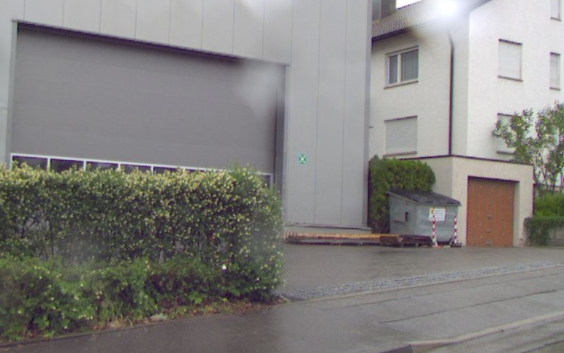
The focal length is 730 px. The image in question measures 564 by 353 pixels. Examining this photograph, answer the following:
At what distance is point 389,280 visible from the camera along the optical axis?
11.8m

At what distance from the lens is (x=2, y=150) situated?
16.4 m

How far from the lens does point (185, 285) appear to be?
802 centimetres

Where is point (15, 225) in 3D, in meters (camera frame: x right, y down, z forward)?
(-2.95, 0.53, 7.71)

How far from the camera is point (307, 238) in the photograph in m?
20.2

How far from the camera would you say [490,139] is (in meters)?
28.6

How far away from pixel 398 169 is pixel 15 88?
11.9 metres

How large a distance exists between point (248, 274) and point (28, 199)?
282 cm

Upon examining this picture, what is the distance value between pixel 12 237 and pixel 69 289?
138 centimetres

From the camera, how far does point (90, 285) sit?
7.08 m

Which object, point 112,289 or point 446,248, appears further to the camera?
point 446,248

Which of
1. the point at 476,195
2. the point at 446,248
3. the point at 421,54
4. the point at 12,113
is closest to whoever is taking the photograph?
the point at 12,113

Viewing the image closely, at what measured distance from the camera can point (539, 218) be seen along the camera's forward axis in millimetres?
25673

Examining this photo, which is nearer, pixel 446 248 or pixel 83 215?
pixel 83 215

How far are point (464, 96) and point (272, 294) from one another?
20859mm

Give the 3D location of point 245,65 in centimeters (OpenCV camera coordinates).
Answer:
(-109, -308, 2100)

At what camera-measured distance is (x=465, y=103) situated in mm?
28323

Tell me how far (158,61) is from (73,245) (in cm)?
1214

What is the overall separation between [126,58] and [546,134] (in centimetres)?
1593

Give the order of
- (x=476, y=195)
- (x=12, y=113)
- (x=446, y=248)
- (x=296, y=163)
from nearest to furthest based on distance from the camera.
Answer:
(x=12, y=113) → (x=446, y=248) → (x=296, y=163) → (x=476, y=195)

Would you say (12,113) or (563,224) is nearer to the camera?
(12,113)

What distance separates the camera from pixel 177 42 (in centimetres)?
1923

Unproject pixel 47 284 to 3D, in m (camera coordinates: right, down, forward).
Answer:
(-2.20, 0.99, 6.57)
